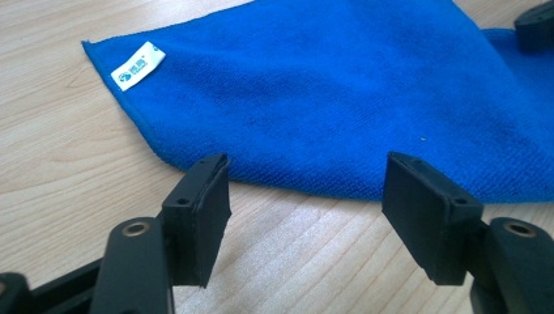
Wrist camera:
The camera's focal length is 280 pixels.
Input: If you measured from the camera, would the white tag located at 137,64 or the spot at 278,160 be closer? Answer in a sentence.
Output: The spot at 278,160 sits closer.
Input: What's the z-distance of the spot at 537,77 from the camera? Answer in a sentence.
Output: I'd say 189 mm.
Input: Could you tell me how far apart the white tag located at 137,64 and the spot at 537,77 really are? Answer in a sentence.
Output: They're about 267 mm apart.
Input: Give the depth of the spot at 157,77 relative to the camera. Answer in a sentence.
Output: It's 182 mm away.
Input: Depth check: is the spot at 146,202 in front of the spot at 118,59 from the camera's point of view?
Output: Yes
